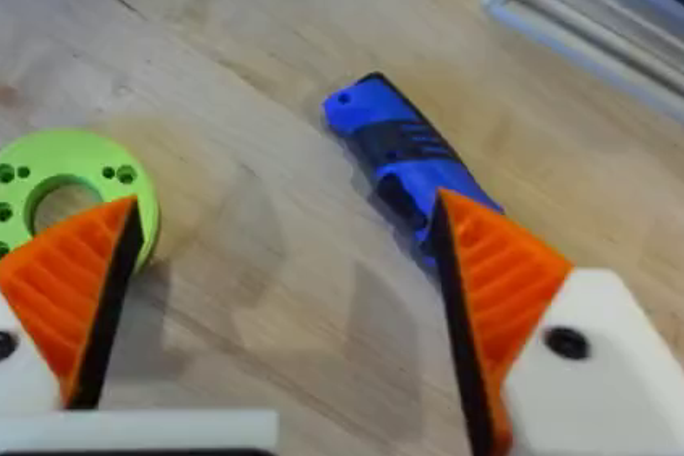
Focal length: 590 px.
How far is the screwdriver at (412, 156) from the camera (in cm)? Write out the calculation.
Actual span ≈ 4.6 cm
Opposite edges: (373, 187), (439, 136)
Span in the image = √((439 − 373)² + (187 − 136)²) = 83 px
Depth = focal length × actual span / span in the image = 590 × 4.6 / 83 = 32.7 cm
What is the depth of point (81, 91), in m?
0.33
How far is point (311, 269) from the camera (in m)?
0.33
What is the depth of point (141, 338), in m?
0.30
